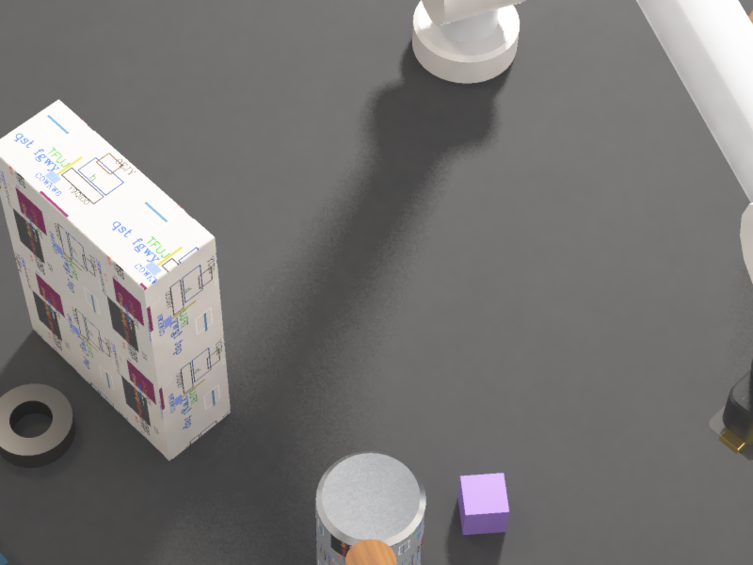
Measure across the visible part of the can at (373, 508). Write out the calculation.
Real span ~ 7.2 cm
Opposite edges: (316, 508), (424, 508)
Span in the image = 424 - 316 = 108 px
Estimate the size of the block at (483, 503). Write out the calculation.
Real span ~ 4.2 cm
Opposite edges: (481, 475), (485, 532)
Span in the image = sqrt((485 - 481)**2 + (532 - 475)**2) = 57 px
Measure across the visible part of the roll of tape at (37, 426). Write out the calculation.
Real span ~ 6.3 cm
Opposite edges: (37, 384), (37, 466)
Span in the image = 466 - 384 = 82 px
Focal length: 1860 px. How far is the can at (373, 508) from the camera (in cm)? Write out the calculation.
Depth = focal length * real span / span in the image = 1860 * 7.2 / 108 = 124.0 cm
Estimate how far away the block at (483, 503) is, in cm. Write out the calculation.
Depth = focal length * real span / span in the image = 1860 * 4.2 / 57 = 137.1 cm
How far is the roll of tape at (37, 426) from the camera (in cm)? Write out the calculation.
Depth = focal length * real span / span in the image = 1860 * 6.3 / 82 = 142.9 cm
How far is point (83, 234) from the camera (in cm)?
121.5
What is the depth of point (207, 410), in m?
1.371
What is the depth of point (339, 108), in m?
1.573
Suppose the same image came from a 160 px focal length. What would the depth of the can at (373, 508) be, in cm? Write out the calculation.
Depth = focal length * real span / span in the image = 160 * 7.2 / 108 = 10.7 cm
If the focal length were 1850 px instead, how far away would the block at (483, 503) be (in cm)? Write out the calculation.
Depth = focal length * real span / span in the image = 1850 * 4.2 / 57 = 136.3 cm
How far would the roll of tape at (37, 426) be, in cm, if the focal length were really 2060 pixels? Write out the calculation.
Depth = focal length * real span / span in the image = 2060 * 6.3 / 82 = 158.3 cm
